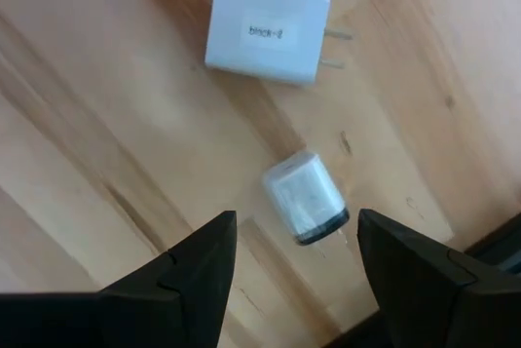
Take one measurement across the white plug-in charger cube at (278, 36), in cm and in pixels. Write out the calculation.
Actual span ≈ 4.6 cm
Endpoints: (209, 27), (321, 43)
Span in pixels = √((321 - 209)² + (43 - 27)²) = 113 px
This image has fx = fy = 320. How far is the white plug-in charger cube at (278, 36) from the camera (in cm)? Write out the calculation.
Depth = focal length × actual span / span in pixels = 320 × 4.6 / 113 = 13.0 cm
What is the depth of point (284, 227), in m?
0.177
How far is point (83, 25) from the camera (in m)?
0.143
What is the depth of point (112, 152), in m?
0.158
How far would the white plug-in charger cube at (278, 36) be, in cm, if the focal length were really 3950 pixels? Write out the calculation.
Depth = focal length × actual span / span in pixels = 3950 × 4.6 / 113 = 160.8 cm
